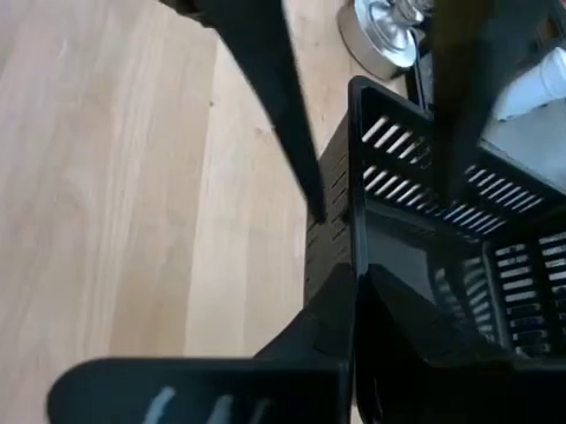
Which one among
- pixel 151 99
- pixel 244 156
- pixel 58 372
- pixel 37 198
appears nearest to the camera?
pixel 58 372

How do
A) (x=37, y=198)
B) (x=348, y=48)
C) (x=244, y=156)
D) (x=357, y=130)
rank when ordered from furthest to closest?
(x=348, y=48)
(x=244, y=156)
(x=37, y=198)
(x=357, y=130)

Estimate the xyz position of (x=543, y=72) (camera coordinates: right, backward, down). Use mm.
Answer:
(1793, -2462, -966)

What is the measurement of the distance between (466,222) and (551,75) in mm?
2948

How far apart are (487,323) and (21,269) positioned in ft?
0.893

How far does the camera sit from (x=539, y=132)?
3.199 m

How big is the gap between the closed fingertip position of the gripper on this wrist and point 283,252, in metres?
0.237

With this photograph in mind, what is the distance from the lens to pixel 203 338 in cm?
28.1

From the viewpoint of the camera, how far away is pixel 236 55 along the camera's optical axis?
0.100 meters

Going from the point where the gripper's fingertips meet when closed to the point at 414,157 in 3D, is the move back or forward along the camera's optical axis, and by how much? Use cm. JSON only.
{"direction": "forward", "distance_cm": 7.3}

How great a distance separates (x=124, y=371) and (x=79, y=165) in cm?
27.3

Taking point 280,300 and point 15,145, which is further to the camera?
point 280,300

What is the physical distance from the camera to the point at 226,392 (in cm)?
3.6

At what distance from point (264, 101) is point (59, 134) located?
0.224 m

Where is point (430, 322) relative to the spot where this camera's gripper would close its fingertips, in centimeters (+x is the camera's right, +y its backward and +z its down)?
(0.6, 4.0, 0.1)

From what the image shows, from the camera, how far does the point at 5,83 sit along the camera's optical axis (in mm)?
267

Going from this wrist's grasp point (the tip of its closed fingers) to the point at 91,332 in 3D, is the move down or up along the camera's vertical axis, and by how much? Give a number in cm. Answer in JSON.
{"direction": "down", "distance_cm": 5.5}

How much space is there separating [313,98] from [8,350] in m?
0.348

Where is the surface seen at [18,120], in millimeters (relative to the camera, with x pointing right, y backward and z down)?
(-170, -264, -59)

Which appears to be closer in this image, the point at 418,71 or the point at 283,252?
the point at 283,252

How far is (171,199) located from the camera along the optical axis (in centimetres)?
30.2

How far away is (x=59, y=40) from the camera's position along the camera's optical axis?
0.971 feet

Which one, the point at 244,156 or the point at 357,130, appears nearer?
the point at 357,130

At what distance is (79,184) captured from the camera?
0.889 feet

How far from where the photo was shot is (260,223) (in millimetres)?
340

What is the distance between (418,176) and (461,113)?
86 mm

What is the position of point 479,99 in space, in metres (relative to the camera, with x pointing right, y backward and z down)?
(0.055, -0.102, -0.032)
